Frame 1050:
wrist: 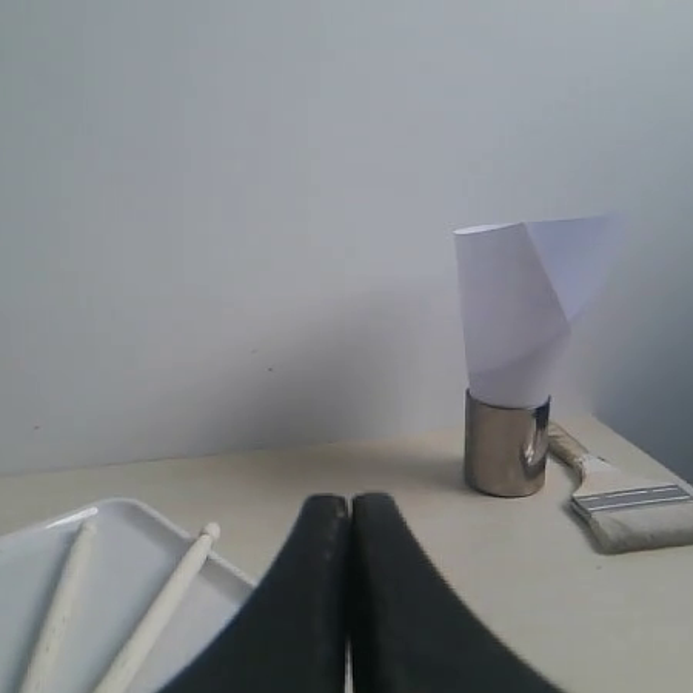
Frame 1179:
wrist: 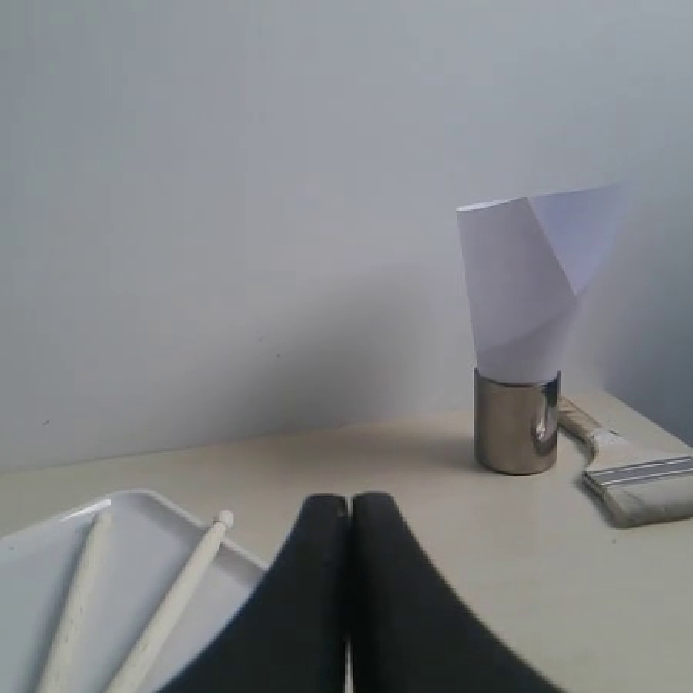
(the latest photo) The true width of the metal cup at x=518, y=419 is three inches.
